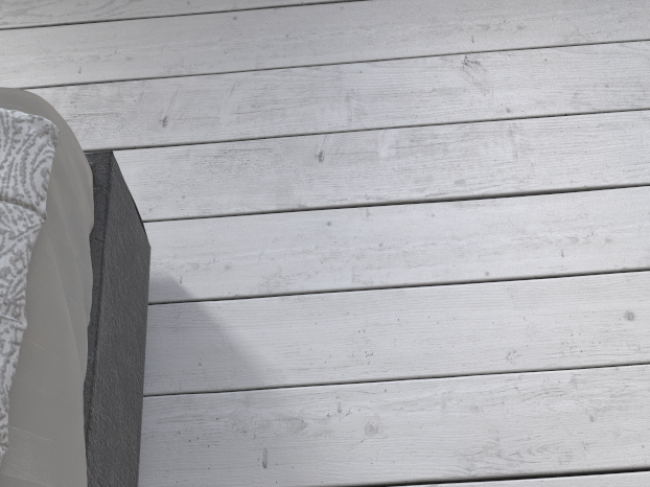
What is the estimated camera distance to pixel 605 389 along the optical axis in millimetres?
1477

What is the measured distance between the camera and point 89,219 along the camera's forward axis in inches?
50.1

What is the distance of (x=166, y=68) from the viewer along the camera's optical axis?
6.22 ft

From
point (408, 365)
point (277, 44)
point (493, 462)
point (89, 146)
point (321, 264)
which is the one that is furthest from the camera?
point (277, 44)

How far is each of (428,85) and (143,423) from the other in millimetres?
855

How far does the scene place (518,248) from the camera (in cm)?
163

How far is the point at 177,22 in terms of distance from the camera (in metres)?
1.96

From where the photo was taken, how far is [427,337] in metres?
1.54

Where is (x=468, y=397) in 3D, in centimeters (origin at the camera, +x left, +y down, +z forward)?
(-23, 25, 148)

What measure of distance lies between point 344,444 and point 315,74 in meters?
0.78

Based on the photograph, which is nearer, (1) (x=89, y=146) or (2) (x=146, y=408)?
(2) (x=146, y=408)

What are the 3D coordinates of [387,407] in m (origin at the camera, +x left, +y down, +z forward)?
(-0.10, 0.26, 1.48)

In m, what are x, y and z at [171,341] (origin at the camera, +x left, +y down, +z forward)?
(0.26, 0.17, 1.56)

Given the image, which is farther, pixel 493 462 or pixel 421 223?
pixel 421 223

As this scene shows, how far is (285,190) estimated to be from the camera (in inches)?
67.6

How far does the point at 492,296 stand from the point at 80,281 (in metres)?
0.71

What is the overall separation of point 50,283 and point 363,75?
96cm

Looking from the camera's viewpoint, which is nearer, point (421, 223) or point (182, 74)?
point (421, 223)

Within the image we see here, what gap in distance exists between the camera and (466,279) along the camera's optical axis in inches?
62.9

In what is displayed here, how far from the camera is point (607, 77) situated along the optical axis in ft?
5.97

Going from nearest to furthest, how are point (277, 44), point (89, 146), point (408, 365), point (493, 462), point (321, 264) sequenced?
point (493, 462)
point (408, 365)
point (321, 264)
point (89, 146)
point (277, 44)

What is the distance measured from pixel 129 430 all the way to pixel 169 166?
22.9 inches

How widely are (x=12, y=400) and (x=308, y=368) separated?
638mm
